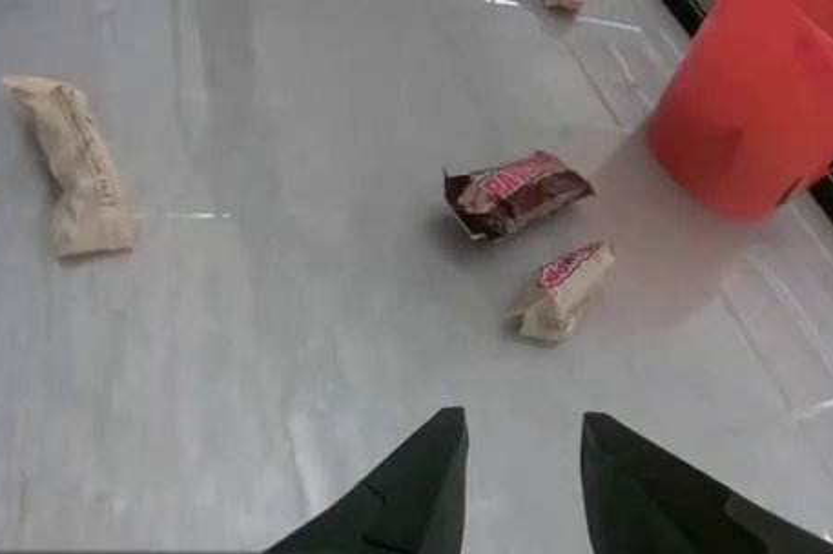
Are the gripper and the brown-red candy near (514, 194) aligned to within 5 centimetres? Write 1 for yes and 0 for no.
1
